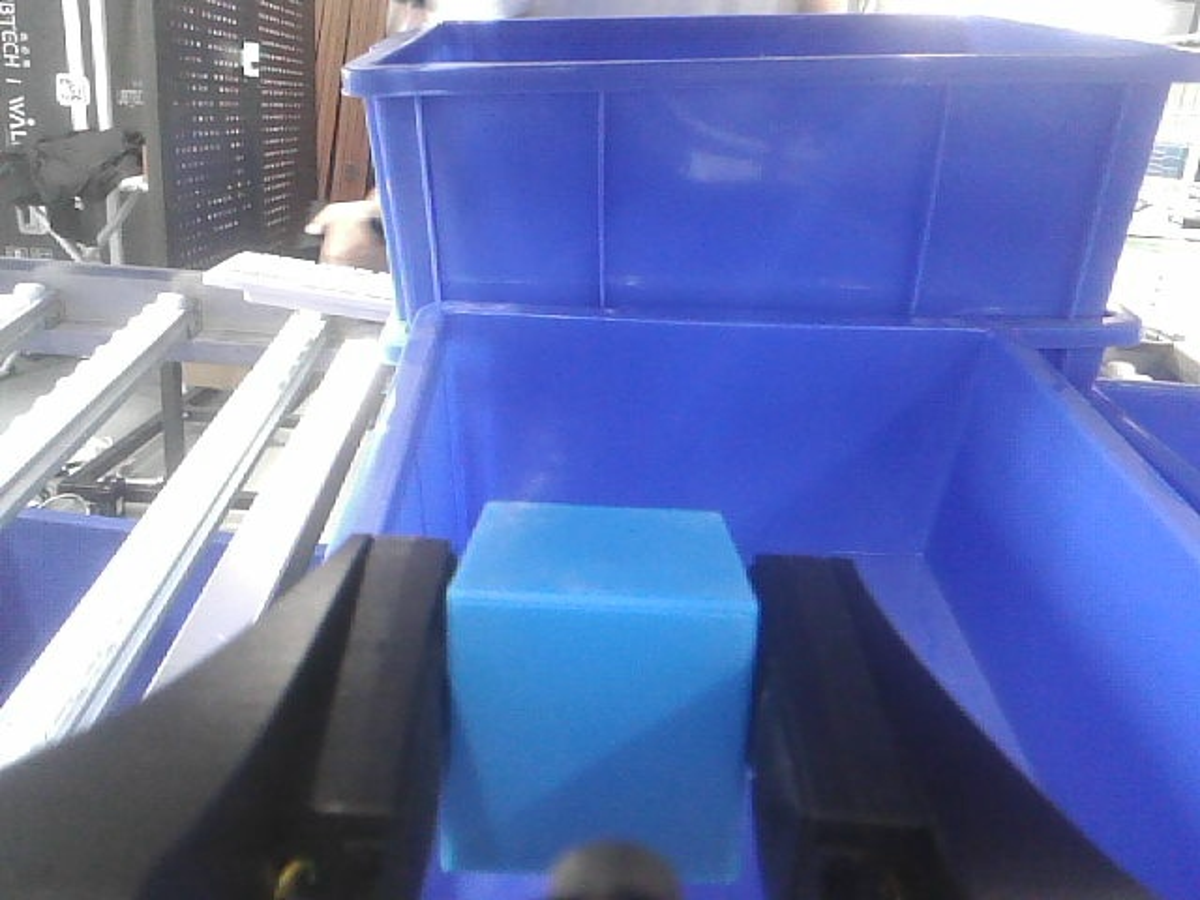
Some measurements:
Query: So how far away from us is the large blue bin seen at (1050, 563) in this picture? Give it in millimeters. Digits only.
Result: 468
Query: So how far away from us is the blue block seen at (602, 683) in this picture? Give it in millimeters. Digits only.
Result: 107
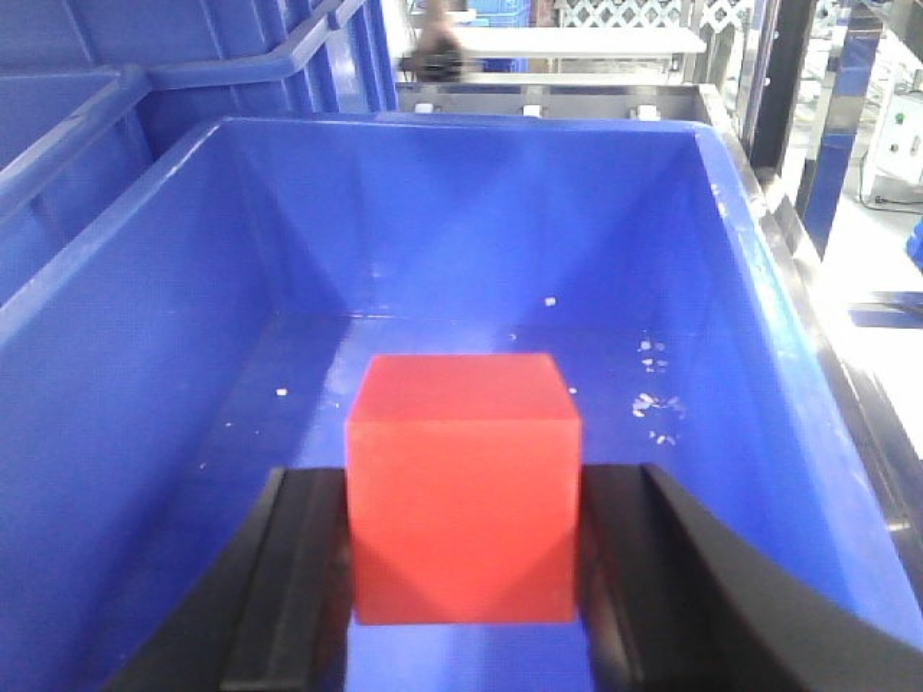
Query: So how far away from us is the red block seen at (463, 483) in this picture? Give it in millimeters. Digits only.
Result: 105
